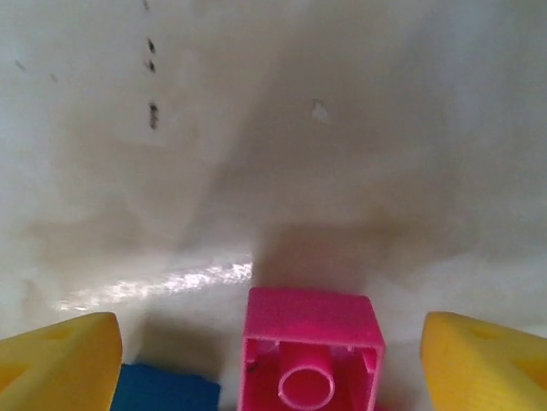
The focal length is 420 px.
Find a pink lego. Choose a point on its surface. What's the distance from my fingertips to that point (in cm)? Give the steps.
Where the fingertips would meet: at (272, 333), depth ~ 9.3 cm
Pink lego: at (313, 343), depth ~ 9.9 cm
Ahead = object depth - fingertip depth = 9.9 - 9.3 = 0.6 cm
Right of the fingertips ~ 1.0 cm
Down from the fingertips ~ 0.5 cm
Total distance = sqrt(ahead**2 + right**2 + down**2) = sqrt(0.6**2 + 1.0**2 + 0.5**2) = 1.3 cm
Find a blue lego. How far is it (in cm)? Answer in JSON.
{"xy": [153, 396], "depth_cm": 11.4}
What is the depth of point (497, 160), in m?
0.102
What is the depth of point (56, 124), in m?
0.102
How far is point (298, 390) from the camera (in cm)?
10.1
